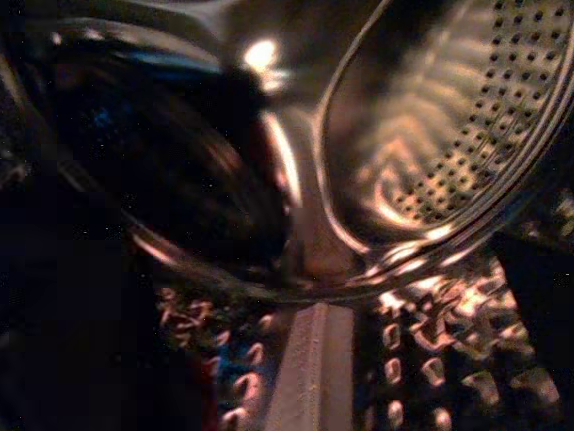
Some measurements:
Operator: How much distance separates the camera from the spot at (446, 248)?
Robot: Close to 37.4 cm.
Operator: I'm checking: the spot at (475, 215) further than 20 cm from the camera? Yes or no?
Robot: Yes
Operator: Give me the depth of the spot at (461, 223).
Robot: Somewhere near 36.7 cm.
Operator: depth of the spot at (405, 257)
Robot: 39.4 cm.
